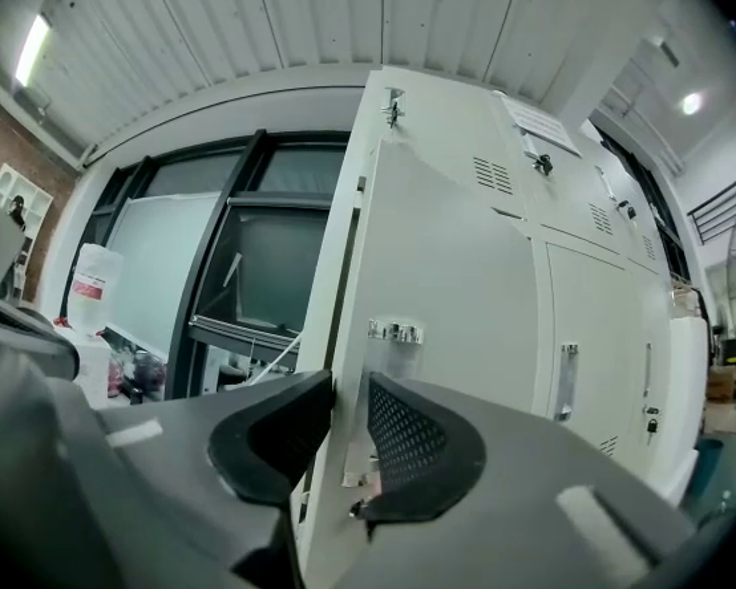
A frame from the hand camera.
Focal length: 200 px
[request] Could you check which is nearer to the camera, the spot at [218, 219] or the spot at [241, 392]?
[reply] The spot at [241, 392]
[request] Length of the straight line joining the spot at [218, 219] and the spot at [250, 116]? Round it.
[reply] Approx. 92 cm
[request] Judging from the image, how far is the spot at [241, 392] from the spot at [210, 346]? Round it.
[reply] Approx. 139 cm
